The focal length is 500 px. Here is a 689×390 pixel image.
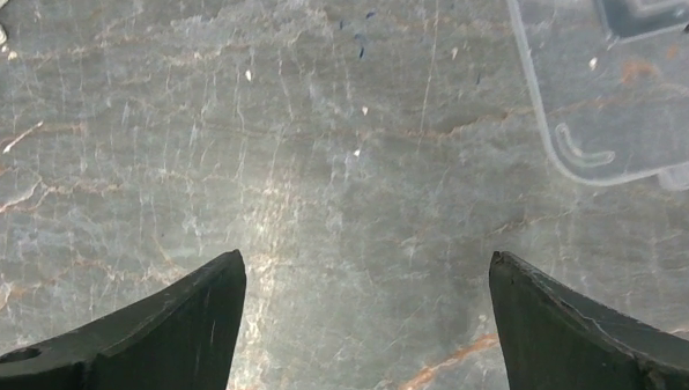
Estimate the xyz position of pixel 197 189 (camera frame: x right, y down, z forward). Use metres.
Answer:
(-0.087, -0.003, 0.301)

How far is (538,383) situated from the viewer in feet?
0.34

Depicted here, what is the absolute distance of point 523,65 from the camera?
0.26 meters

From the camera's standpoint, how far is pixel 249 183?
11.57 inches

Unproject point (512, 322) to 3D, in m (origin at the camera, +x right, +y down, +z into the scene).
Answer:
(0.042, 0.032, 0.122)

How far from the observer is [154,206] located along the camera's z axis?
30.6cm

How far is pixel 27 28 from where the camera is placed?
330 millimetres

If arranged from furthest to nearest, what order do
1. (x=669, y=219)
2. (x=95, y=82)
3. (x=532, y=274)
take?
(x=95, y=82)
(x=669, y=219)
(x=532, y=274)

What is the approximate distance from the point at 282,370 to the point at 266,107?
0.15 m

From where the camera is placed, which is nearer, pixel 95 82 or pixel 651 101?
pixel 651 101

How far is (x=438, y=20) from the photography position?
0.27 m

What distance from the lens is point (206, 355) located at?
0.11 metres

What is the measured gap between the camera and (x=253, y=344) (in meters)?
0.29

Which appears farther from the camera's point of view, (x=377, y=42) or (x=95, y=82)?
(x=95, y=82)

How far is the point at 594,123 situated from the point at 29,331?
358 mm

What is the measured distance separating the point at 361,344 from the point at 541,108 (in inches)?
6.35

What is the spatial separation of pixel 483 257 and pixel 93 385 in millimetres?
224

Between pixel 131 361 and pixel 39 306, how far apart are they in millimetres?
291

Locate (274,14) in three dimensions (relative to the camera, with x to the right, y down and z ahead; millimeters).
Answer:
(-40, -105, 294)

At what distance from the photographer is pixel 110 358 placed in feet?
0.24

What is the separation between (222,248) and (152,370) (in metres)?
0.21

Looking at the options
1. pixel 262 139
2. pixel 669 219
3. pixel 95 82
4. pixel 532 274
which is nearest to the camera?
pixel 532 274

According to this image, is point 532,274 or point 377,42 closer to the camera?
point 532,274
